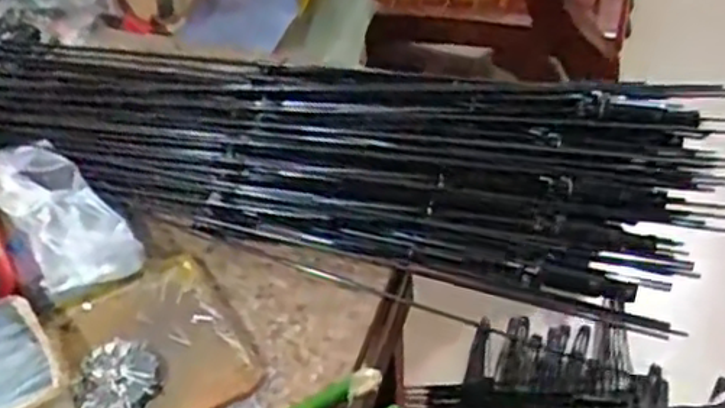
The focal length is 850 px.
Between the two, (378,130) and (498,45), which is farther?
(498,45)

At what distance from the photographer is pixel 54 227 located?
21.46 inches

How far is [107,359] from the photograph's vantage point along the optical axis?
507 millimetres

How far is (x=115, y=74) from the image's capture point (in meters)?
0.648

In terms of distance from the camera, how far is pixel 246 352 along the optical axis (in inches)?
20.42

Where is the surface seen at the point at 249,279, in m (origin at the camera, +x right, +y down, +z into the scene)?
(-0.075, 0.050, 0.563)

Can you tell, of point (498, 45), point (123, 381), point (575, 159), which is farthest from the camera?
point (498, 45)

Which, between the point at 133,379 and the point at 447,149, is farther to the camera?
the point at 447,149

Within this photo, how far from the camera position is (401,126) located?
58.1cm

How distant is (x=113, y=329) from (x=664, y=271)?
0.352 metres

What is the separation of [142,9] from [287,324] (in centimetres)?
46.3

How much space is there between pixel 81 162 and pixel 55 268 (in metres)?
0.093

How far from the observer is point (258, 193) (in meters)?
0.585

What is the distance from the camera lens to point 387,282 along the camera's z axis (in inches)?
22.04

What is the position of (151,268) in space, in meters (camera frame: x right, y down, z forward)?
(-0.141, 0.043, 0.569)

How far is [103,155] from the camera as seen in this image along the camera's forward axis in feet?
1.983

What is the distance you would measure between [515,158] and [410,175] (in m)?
0.070

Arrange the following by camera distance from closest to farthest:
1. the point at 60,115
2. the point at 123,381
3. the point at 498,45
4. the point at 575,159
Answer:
the point at 123,381, the point at 575,159, the point at 60,115, the point at 498,45

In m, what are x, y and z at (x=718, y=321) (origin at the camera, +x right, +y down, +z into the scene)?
(0.235, 0.078, 0.563)

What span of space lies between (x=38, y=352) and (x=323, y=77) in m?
0.274

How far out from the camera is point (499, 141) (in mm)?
559

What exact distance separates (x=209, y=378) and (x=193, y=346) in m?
0.029
